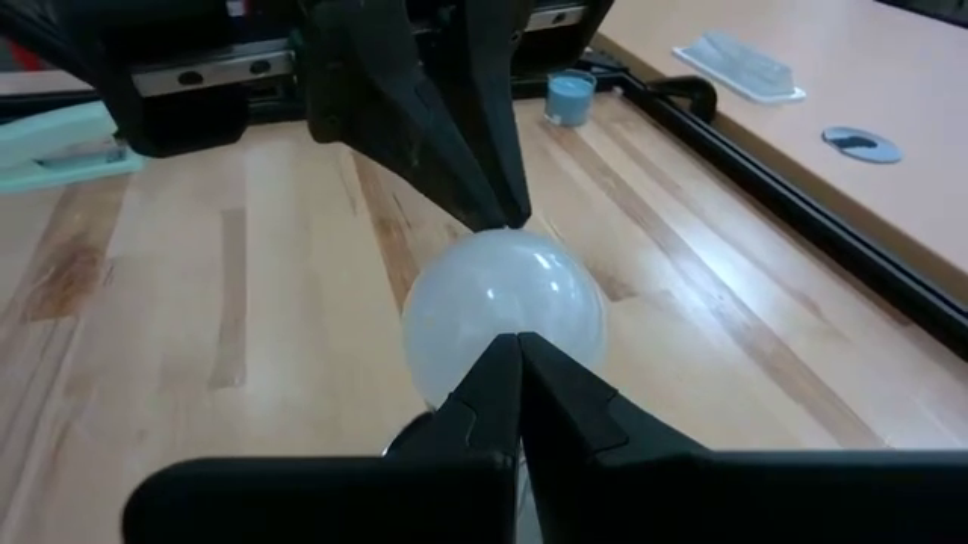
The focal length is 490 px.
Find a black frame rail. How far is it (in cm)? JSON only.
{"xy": [932, 309], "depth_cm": 32.7}
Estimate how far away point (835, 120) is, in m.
0.556
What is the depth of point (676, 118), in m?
0.514
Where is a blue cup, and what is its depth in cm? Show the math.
Pixel: (572, 83)
Opposite edges: (548, 94), (591, 101)
Span in pixels = √((591 − 548)² + (101 − 94)²) = 44 px
Actual span ≈ 4.5 cm
Depth = focal length × actual span / span in pixels = 490 × 4.5 / 44 = 50.1 cm
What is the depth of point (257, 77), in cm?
16.0
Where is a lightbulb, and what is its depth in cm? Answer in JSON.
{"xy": [505, 284], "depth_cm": 13.3}
